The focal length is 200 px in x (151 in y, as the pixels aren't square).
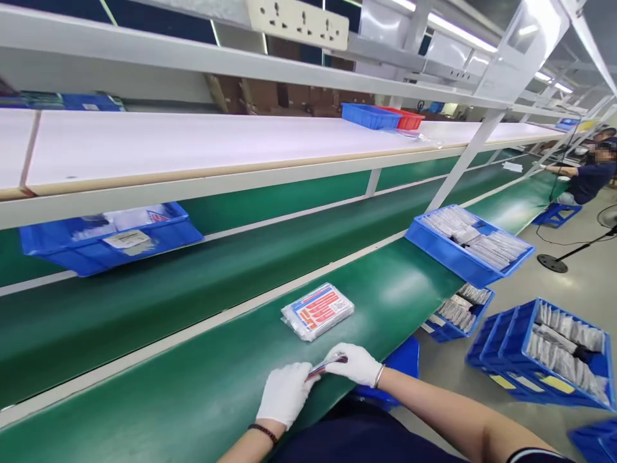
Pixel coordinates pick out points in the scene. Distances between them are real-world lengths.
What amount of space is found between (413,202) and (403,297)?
1.008 meters

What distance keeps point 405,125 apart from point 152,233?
1.025m

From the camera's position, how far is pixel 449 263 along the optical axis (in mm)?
762

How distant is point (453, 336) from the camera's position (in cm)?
101.0

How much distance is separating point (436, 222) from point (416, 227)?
9.5cm

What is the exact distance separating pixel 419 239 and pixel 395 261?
187 millimetres

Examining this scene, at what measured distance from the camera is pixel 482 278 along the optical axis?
64.8cm

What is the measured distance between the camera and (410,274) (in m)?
0.784

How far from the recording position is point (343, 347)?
1.464 feet

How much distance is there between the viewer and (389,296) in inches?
28.66

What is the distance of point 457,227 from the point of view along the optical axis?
798 mm

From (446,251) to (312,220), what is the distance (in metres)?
0.683

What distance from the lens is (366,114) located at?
64.7 centimetres

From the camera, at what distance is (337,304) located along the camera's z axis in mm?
611

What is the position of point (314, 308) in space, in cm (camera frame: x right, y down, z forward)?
(1.9, 30.1, 62.1)

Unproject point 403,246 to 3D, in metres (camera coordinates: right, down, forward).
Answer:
(0.455, 0.099, 0.924)

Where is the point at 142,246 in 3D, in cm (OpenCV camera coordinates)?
(-54.5, 6.9, 88.4)
